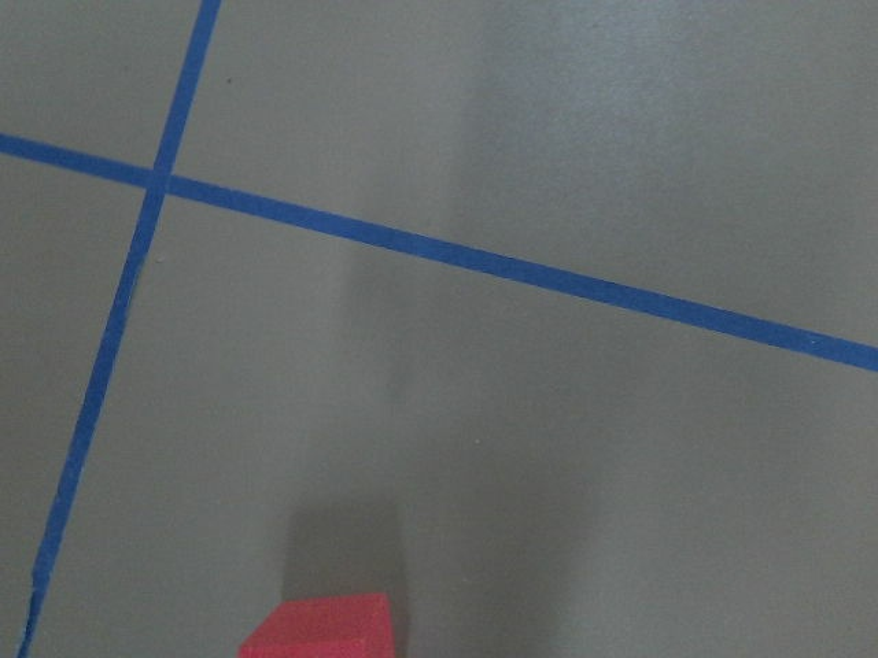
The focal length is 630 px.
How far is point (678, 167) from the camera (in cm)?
28.6
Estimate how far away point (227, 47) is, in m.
0.312
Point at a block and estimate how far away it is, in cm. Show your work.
Pixel: (336, 627)
Endpoints: (259, 625), (390, 625)
Apparent size = 390 - 259 = 131 px
Real size ≈ 5.5 cm
Distance = focal length · real size / apparent size = 630 · 5.5 / 131 = 26.5 cm
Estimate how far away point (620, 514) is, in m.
0.281
